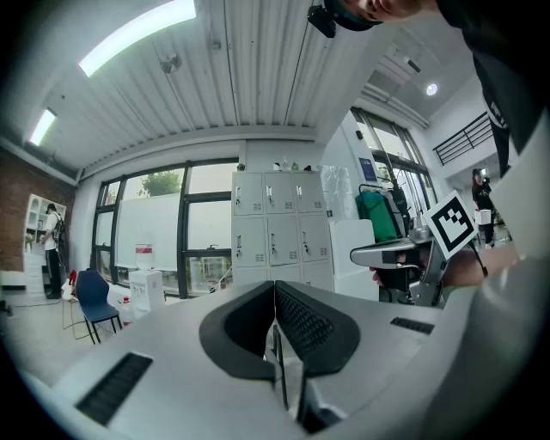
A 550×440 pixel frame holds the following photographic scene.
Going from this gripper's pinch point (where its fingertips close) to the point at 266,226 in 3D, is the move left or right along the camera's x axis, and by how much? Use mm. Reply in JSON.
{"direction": "left", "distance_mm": 72}

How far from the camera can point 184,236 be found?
174.9cm

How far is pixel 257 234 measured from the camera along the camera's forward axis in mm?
1148

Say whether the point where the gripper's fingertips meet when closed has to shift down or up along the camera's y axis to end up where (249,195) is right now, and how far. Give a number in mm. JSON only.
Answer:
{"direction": "up", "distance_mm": 260}

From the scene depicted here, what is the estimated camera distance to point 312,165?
1932 mm

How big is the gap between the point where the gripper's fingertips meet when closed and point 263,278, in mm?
1083

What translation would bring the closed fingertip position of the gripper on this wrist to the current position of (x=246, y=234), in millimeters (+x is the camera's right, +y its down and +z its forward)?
(-255, 99, 1028)

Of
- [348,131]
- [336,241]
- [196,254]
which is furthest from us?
[348,131]

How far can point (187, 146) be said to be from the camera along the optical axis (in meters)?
1.75

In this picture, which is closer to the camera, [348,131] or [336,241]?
[336,241]

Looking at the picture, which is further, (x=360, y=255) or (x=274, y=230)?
(x=274, y=230)

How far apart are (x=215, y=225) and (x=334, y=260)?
5.452 ft

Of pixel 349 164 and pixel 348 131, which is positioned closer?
pixel 349 164

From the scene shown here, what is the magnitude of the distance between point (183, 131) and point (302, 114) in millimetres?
1976

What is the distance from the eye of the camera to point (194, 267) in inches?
69.46

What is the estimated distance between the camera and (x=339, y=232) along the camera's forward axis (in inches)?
45.61

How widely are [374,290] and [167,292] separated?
2.84 meters

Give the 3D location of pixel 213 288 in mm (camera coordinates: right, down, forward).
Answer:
(-800, 947, 1509)

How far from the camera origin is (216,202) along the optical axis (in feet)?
6.35

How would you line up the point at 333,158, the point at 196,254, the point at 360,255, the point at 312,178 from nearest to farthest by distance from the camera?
the point at 360,255, the point at 312,178, the point at 196,254, the point at 333,158

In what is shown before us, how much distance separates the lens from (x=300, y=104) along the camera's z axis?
155.7 centimetres

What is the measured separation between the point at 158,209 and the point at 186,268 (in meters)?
1.15

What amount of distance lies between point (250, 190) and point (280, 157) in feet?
3.30

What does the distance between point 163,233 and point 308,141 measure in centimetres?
292.2

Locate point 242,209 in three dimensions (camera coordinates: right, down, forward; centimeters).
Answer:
(-28.8, -7.3, 118.2)

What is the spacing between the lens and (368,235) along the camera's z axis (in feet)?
3.93

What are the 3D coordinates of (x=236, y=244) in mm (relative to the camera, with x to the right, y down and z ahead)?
(-328, 242, 1111)
